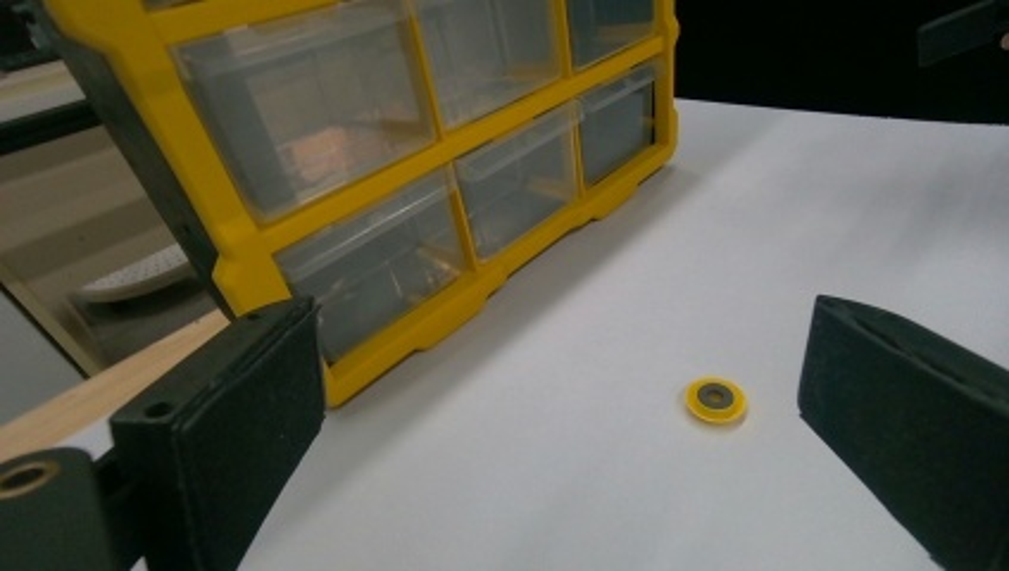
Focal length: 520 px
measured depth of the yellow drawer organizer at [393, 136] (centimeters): 28
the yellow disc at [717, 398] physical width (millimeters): 29
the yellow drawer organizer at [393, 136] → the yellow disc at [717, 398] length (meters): 0.22
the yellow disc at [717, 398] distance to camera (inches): 10
